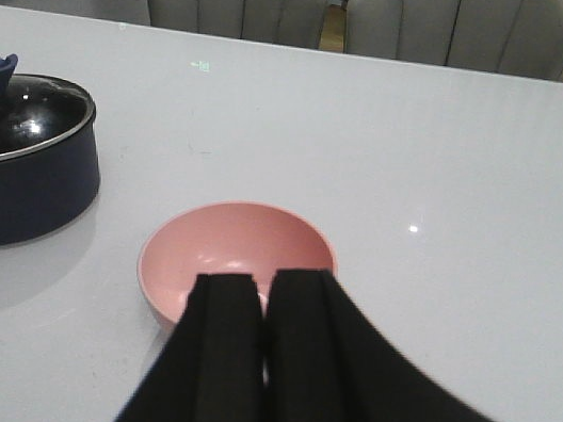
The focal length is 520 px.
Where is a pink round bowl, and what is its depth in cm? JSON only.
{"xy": [258, 239], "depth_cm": 41.7}
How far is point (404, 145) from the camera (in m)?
0.63
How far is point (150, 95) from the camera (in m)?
0.73
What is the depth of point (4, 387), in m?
0.34
